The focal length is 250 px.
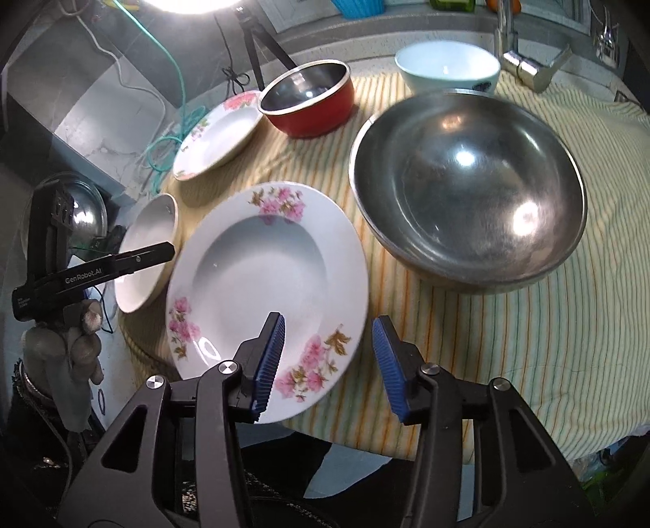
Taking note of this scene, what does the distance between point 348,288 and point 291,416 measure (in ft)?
0.306

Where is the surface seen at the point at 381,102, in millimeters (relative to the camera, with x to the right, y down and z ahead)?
(68, -191, 260)

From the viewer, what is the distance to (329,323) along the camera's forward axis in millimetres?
158

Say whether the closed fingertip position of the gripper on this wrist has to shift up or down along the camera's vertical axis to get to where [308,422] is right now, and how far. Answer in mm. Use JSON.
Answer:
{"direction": "down", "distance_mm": 89}

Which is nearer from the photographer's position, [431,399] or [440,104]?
[431,399]

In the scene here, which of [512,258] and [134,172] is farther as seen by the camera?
[134,172]

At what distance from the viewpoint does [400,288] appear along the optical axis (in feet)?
0.586

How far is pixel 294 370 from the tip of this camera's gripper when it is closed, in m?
0.053

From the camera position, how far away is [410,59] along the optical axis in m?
0.215

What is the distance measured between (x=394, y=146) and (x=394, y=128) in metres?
0.015

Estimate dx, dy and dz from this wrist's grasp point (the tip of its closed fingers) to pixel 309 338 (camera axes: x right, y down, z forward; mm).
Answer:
(-12, 18, 38)

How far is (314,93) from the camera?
28.0 cm

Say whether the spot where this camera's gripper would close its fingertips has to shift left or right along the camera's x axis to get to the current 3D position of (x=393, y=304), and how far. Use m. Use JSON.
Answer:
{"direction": "right", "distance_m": 0.048}

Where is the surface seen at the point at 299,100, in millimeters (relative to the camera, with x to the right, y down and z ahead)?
(-34, -209, 282)

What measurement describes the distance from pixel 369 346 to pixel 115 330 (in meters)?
0.489

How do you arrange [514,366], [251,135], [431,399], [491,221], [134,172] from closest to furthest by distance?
[431,399], [514,366], [491,221], [251,135], [134,172]

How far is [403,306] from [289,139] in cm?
23.4

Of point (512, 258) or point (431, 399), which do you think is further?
point (512, 258)

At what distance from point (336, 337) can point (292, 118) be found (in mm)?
228

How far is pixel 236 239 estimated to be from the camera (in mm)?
234

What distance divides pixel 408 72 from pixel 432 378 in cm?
26.1

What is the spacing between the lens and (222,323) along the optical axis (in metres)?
0.206

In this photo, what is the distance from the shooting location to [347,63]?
1.307 feet

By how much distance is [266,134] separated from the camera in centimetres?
31.2

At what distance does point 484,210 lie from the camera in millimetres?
162

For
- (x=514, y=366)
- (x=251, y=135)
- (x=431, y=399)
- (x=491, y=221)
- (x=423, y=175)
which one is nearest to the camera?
(x=431, y=399)

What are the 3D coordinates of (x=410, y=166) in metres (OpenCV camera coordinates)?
(0.067, -0.072, 0.180)
